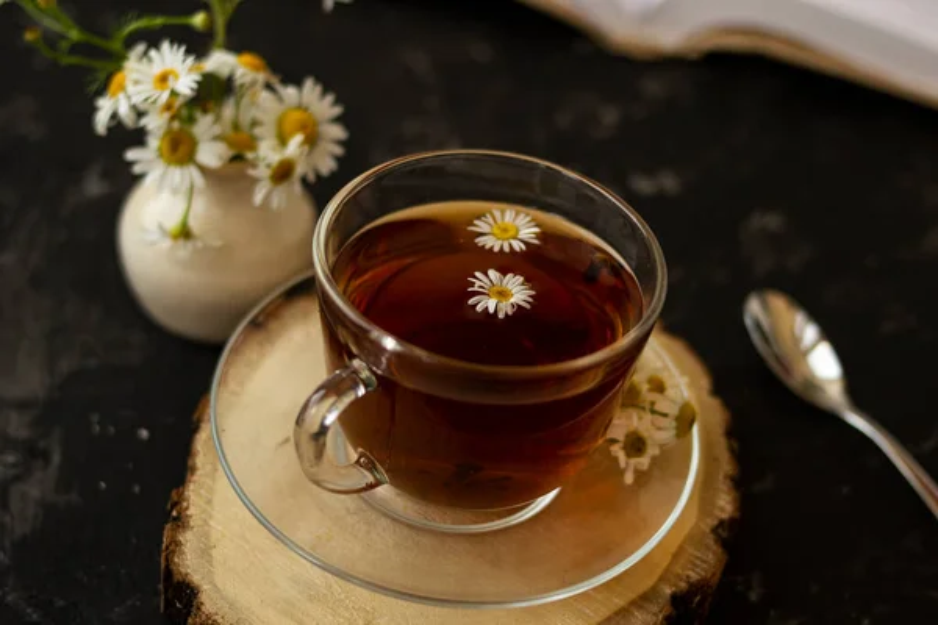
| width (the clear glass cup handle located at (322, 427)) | 1.9cm. |
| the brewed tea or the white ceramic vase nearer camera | The brewed tea. |
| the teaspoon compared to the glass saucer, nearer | The glass saucer. |
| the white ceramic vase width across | 6.3cm. |
